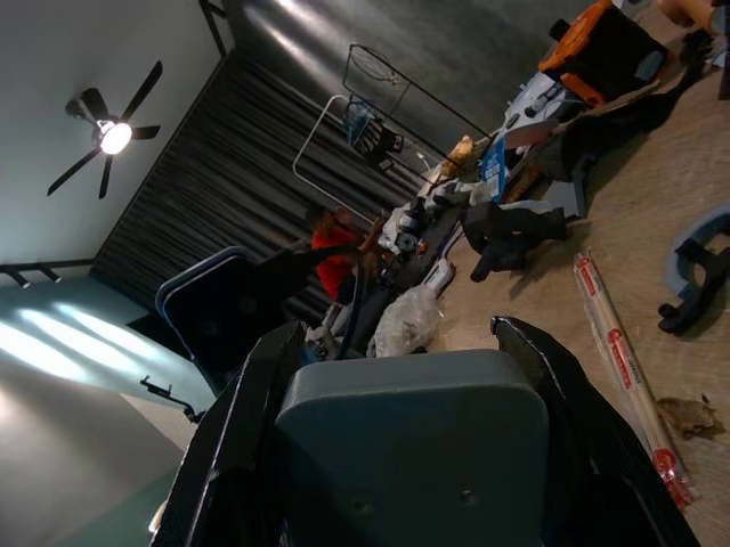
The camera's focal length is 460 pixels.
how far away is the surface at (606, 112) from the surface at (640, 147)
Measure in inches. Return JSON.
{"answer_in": 2.1}
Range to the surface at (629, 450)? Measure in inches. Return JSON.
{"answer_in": 2.6}
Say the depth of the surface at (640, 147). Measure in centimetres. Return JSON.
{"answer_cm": 46.0}
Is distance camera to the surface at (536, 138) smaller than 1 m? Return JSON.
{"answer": true}
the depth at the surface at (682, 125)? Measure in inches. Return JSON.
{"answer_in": 16.2}
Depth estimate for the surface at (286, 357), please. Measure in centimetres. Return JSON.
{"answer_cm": 9.2}
